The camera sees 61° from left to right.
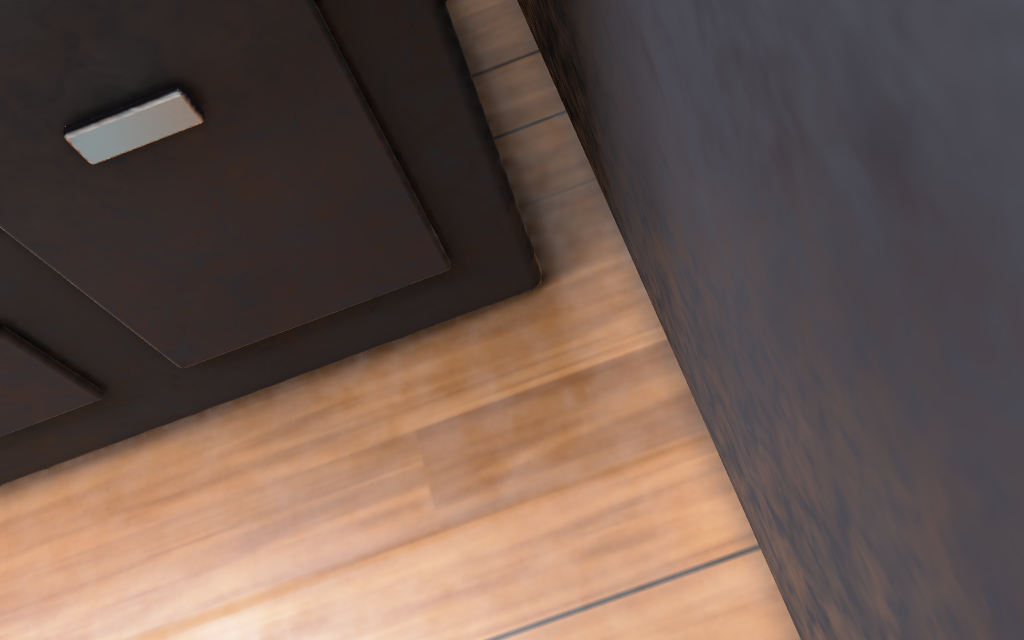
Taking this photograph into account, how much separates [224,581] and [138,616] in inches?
4.59

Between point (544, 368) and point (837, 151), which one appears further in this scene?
point (544, 368)

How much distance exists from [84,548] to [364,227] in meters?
0.602

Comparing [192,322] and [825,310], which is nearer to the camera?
[825,310]

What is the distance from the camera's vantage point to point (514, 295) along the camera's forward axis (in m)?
1.169

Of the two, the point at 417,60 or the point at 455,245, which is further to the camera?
the point at 455,245

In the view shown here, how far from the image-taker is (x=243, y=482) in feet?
3.740

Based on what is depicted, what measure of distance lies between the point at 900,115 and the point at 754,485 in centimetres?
61.7

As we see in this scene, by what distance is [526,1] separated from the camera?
1316 millimetres

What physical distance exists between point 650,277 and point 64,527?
0.843m

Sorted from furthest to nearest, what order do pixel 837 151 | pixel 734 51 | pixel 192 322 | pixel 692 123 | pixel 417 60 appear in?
pixel 192 322, pixel 417 60, pixel 692 123, pixel 734 51, pixel 837 151

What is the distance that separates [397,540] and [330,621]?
0.392 feet

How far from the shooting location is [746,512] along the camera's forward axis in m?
0.966

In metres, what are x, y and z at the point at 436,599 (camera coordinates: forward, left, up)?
(1.012, 0.088, -0.325)

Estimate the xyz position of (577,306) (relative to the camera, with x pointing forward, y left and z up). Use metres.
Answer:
(1.157, -0.087, 0.018)

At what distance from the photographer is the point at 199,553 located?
1105 mm

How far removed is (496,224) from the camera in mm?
1029

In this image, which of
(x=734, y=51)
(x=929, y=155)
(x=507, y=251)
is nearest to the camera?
(x=929, y=155)

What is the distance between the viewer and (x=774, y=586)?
93.9 centimetres

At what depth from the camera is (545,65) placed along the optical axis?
1.377 metres

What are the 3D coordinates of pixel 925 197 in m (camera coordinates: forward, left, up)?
(0.282, -0.134, 0.040)

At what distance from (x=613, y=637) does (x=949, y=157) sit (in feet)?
2.616

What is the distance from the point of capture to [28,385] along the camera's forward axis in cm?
100.9
